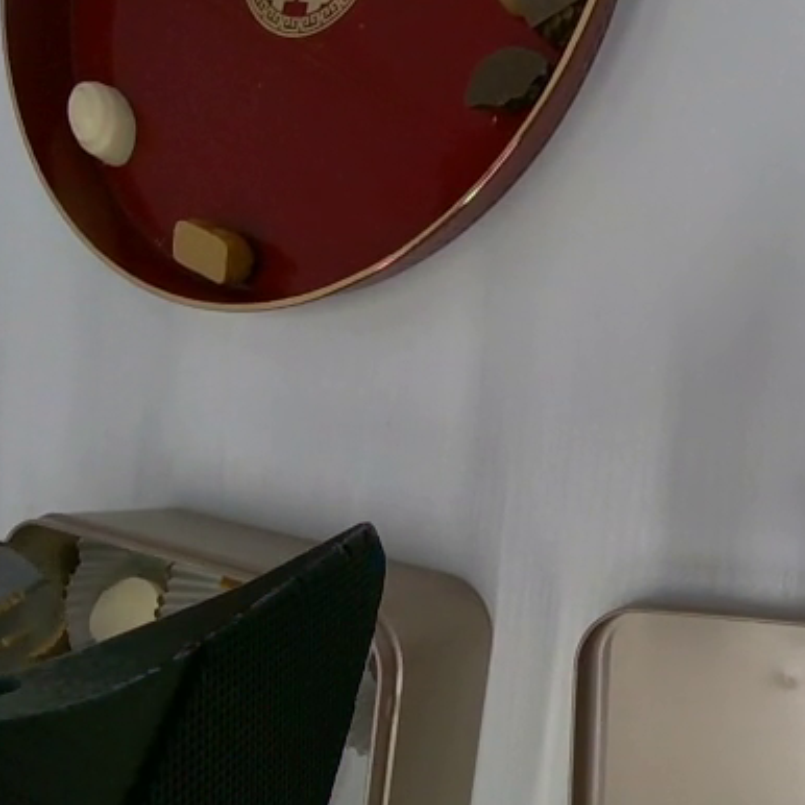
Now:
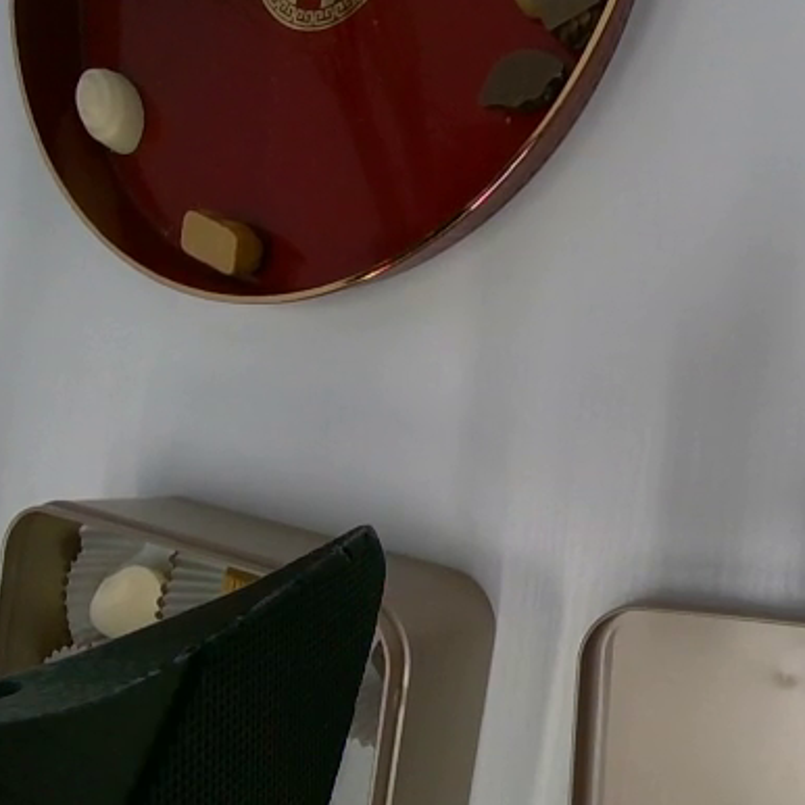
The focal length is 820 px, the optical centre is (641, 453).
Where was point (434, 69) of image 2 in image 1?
[421, 71]
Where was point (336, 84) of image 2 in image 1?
[324, 89]
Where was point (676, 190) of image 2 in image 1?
[665, 186]
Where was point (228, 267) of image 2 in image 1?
[219, 276]
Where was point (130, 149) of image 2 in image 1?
[122, 161]
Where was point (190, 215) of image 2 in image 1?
[181, 225]
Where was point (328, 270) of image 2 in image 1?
[319, 276]
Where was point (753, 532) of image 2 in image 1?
[751, 531]
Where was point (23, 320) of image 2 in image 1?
[21, 334]
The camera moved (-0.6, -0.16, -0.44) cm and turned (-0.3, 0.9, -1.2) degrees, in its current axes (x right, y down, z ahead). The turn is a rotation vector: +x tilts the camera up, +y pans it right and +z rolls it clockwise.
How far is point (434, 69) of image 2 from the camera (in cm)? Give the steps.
Same point in image 1: (421, 71)
Lens distortion: small
Without the rotation = (421, 71) rotated by (0.3, -0.9, 1.2) degrees = (415, 59)
Shift in x = 415 − 434 = -19 px
Pixels from centre = 415 − 641 = -226 px
Depth = (focal length × move right − pixels from centre × move ahead) ÷ shift = (820 × (-0.6) − (-226) × (-0.44)) ÷ (-19) = (-492 − 99.44) ÷ (-19) = -591.44 ÷ (-19) = 31.1 cm
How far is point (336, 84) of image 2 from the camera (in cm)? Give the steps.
Same point in image 1: (324, 89)
Lens distortion: small
Without the rotation = (324, 89) rotated by (0.3, -0.9, 1.2) degrees = (316, 75)
Shift in x = 316 − 336 = -20 px
Pixels from centre = 316 − 641 = -325 px
Depth = (focal length × move right − pixels from centre × move ahead) ÷ shift = (820 × (-0.6) − (-325) × (-0.44)) ÷ (-20) = (-492 − 143) ÷ (-20) = -635 ÷ (-20) = 31.8 cm
